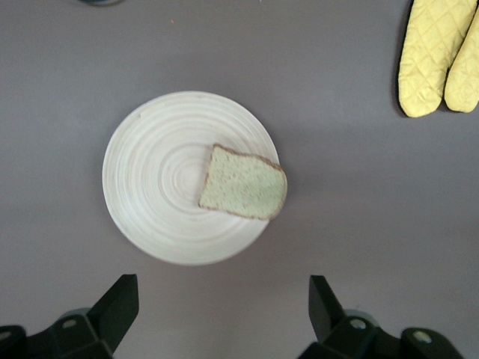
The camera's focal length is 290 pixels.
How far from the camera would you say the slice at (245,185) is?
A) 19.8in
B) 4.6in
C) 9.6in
A) 19.8in

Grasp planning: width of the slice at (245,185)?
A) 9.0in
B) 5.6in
B) 5.6in

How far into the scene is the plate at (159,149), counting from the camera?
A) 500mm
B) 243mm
A) 500mm

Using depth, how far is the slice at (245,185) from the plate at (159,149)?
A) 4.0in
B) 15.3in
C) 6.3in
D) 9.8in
C) 6.3in

